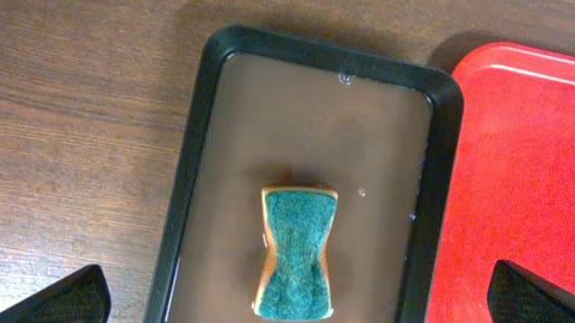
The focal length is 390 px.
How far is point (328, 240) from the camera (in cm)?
29.9
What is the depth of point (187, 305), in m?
0.288
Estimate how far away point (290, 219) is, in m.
0.271
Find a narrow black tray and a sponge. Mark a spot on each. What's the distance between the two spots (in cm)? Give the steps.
Narrow black tray: at (235, 39), depth: about 28.4 cm
Sponge: at (298, 207), depth: about 27.2 cm
Difference in the image plane: about 13.0 cm
Depth difference = 28.4 - 27.2 = 1.2 cm
Total distance = sqrt(difference in the image plane^2 + depth difference^2) = sqrt(13.0^2 + 1.2^2) = 13.1 cm
